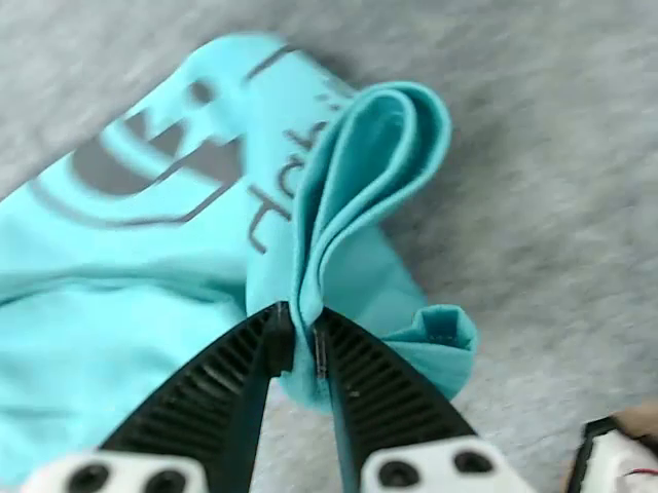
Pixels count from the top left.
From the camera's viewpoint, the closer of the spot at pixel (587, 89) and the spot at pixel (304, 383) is the spot at pixel (304, 383).
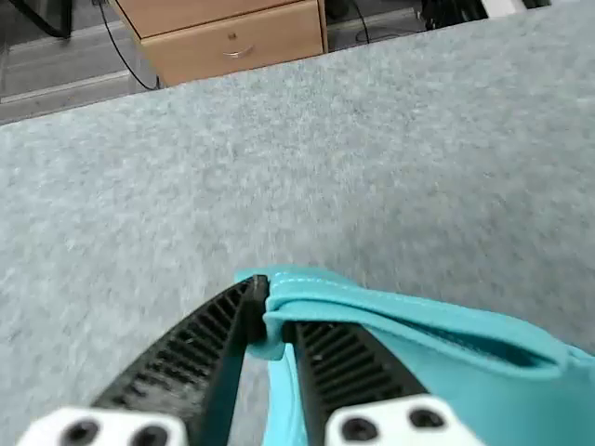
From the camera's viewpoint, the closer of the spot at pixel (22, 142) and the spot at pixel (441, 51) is the spot at pixel (441, 51).
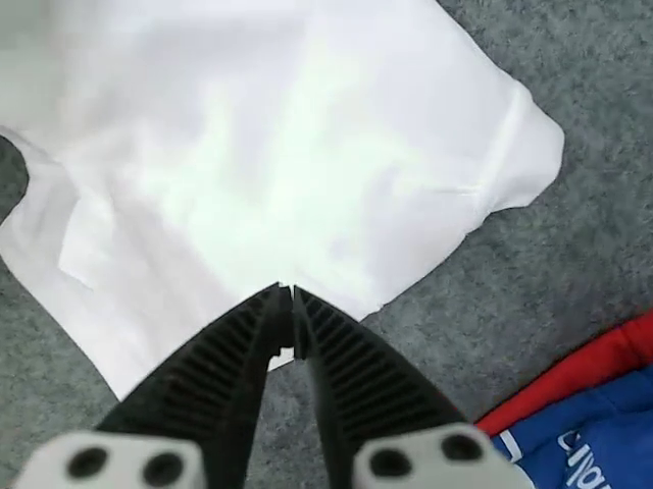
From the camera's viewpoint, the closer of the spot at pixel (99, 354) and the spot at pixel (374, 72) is the spot at pixel (374, 72).
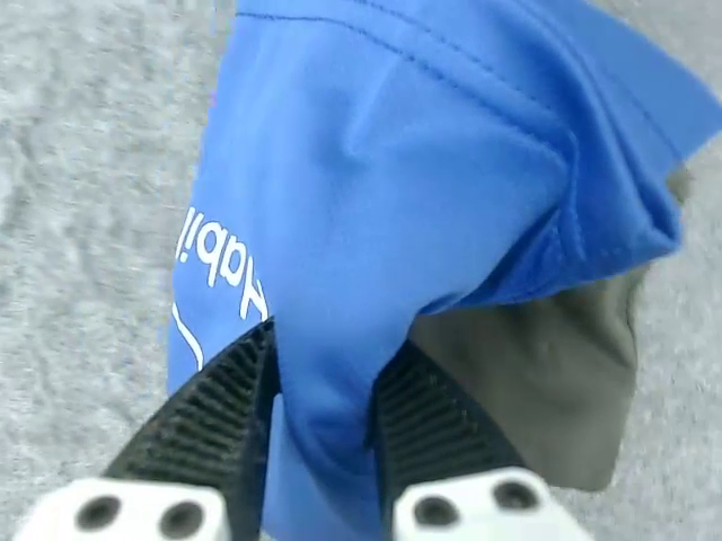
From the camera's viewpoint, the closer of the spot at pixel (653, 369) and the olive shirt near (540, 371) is the olive shirt near (540, 371).
